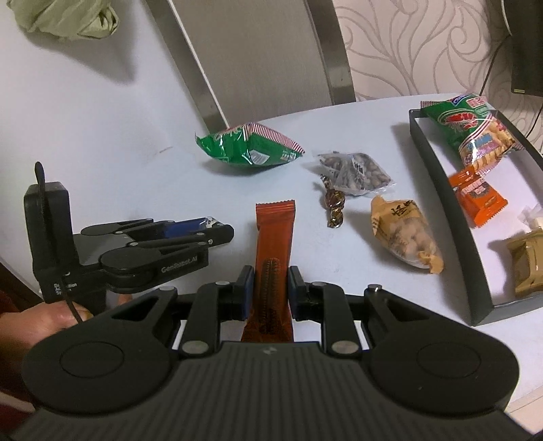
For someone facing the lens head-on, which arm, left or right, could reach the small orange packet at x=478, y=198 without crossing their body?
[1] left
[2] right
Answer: 1
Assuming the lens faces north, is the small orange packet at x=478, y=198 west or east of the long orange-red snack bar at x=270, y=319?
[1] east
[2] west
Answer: 1
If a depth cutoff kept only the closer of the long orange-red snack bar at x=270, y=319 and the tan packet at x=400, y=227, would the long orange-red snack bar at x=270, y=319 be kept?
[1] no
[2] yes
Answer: 2
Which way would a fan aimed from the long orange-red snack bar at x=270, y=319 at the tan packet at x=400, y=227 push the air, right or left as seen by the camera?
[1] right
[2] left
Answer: 1
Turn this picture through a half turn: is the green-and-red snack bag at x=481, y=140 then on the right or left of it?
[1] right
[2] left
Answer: 2
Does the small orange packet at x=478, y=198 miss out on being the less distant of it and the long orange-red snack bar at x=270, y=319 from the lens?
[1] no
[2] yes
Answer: 2
